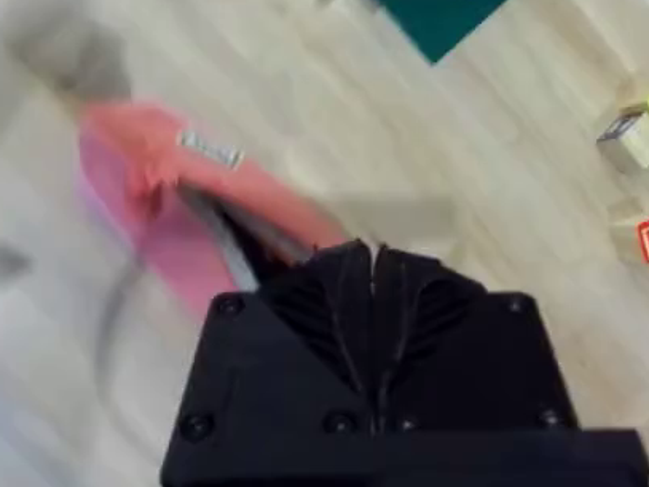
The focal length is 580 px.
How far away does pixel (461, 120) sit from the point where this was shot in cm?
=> 40.0 cm
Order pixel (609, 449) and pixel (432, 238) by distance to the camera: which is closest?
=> pixel (609, 449)
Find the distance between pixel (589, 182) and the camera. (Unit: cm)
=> 41.5 cm
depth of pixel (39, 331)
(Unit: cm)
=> 37.0 cm
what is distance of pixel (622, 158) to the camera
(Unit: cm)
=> 40.0 cm
